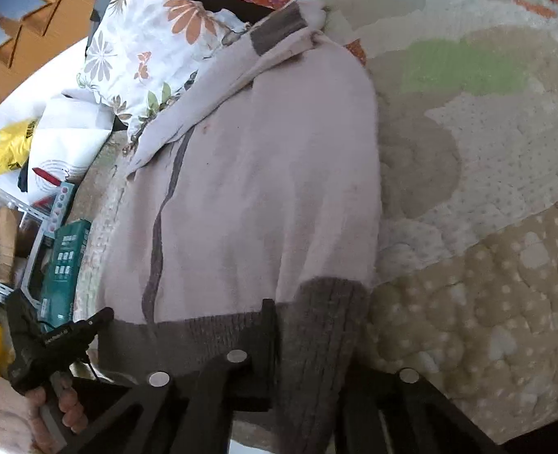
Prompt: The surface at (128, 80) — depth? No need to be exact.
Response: Around 0.48 m.

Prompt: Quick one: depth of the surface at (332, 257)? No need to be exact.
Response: I'd estimate 0.09 m.

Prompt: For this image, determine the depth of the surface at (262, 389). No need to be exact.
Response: Estimated at 0.07 m.

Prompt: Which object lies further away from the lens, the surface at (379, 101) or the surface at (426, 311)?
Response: The more distant is the surface at (379, 101).

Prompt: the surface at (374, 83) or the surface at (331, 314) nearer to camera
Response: The surface at (331, 314), it seems.

